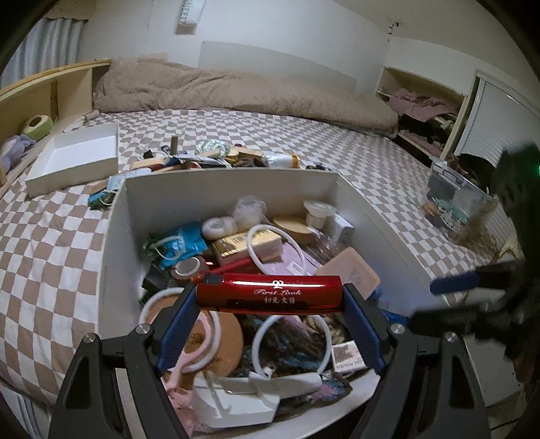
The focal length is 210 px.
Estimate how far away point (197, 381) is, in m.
0.114
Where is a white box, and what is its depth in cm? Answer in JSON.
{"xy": [152, 203], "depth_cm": 22.0}
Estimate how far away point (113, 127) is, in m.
0.499
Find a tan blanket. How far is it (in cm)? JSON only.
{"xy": [135, 84], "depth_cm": 66.8}
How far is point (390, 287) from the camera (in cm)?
23.3
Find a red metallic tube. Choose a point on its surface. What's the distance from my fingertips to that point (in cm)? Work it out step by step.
Where the fingertips would meet: pixel (267, 285), depth ≈ 13.1 cm
Red metallic tube: pixel (229, 293), depth ≈ 10.4 cm
Ahead = object depth - fingertip depth = 10.4 - 13.1 = -2.7 cm
Right of the fingertips ≈ -2.0 cm
Down from the fingertips ≈ -0.2 cm
Total distance = √(ahead² + right² + down²) = √((-2.7)² + (-2.0)² + (-0.2)²) = 3.4 cm
